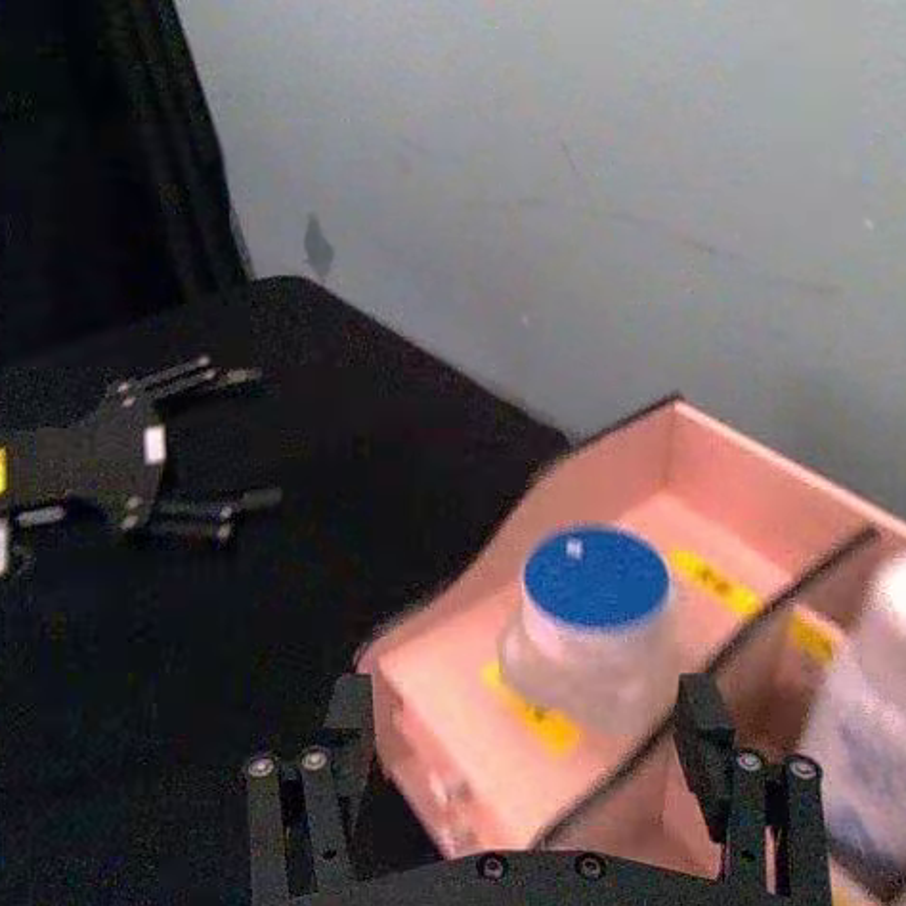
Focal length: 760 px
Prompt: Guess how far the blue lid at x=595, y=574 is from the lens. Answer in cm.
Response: About 26.8 cm

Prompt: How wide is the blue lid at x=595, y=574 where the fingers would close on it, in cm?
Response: About 5.0 cm

